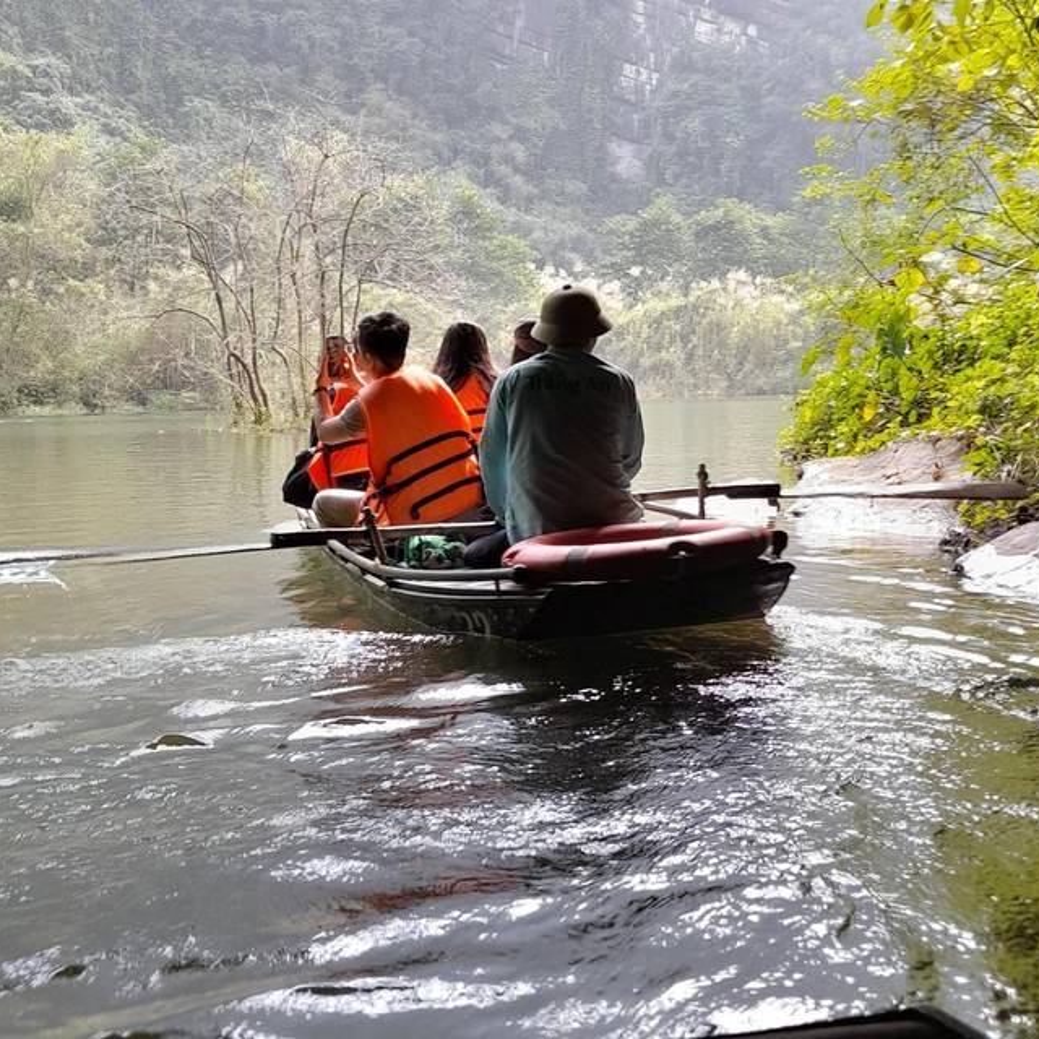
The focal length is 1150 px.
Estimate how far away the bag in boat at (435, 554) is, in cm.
512.9
